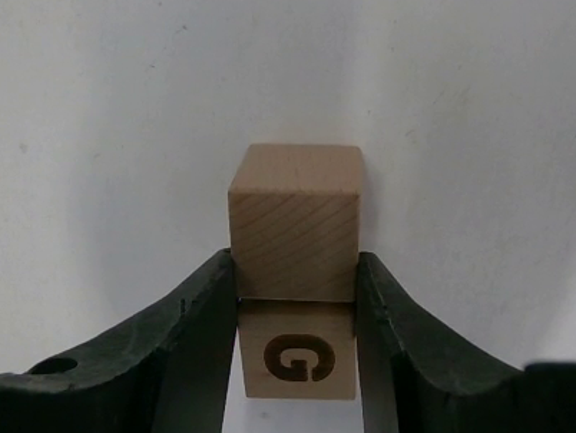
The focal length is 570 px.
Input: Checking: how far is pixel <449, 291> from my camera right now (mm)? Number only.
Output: 167
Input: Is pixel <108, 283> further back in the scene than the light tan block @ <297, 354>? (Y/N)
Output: Y
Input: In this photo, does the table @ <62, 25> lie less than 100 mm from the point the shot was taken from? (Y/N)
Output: N
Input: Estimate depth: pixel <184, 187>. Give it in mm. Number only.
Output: 160
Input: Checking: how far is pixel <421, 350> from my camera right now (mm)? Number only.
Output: 82
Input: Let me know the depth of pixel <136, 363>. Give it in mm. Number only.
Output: 77
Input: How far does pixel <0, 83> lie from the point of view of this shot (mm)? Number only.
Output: 152
